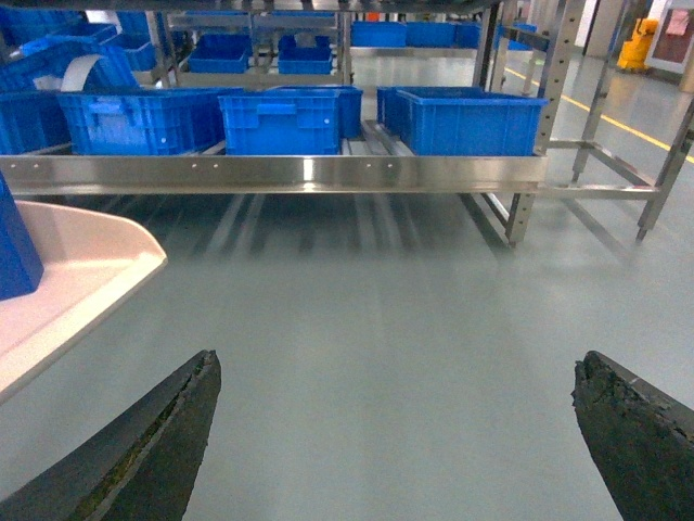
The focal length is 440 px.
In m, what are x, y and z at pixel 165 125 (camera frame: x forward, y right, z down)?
(1.168, -0.515, -0.395)

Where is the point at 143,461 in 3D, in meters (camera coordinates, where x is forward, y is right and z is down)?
(0.070, -0.034, 0.031)

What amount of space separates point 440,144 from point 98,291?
3.483 feet

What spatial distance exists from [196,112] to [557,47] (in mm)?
1047

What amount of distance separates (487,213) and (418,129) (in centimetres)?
67.7

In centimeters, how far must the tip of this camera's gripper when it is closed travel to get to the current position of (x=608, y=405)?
4.4

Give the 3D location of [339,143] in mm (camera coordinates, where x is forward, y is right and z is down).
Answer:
(1334, -48, -392)

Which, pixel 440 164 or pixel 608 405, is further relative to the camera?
pixel 440 164

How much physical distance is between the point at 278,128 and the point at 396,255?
21.66 inches

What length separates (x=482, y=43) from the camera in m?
1.728

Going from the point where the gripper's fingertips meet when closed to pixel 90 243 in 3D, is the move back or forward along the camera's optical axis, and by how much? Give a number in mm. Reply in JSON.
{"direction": "forward", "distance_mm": 209}

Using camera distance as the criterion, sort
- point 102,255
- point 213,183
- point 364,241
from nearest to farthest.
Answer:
point 102,255, point 213,183, point 364,241

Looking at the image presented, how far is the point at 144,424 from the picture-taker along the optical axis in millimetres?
73

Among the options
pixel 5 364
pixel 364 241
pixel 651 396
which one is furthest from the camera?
pixel 364 241

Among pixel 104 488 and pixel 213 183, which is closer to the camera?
pixel 104 488

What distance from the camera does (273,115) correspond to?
116.0cm

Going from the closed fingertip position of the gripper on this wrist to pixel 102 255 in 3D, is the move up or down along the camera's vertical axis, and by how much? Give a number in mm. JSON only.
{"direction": "up", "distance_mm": 34}

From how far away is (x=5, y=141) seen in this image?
3.640ft

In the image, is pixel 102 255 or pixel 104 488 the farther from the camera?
pixel 102 255

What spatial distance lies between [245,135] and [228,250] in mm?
440

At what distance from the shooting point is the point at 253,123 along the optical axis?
3.830ft

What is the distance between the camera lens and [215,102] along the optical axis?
1418 millimetres

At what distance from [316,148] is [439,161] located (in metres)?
0.342

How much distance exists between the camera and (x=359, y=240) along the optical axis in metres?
1.529

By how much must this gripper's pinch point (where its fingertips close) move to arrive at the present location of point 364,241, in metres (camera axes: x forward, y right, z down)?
(1.420, 0.024, -0.125)

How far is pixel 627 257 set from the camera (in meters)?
1.439

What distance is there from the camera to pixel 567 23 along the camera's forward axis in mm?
1124
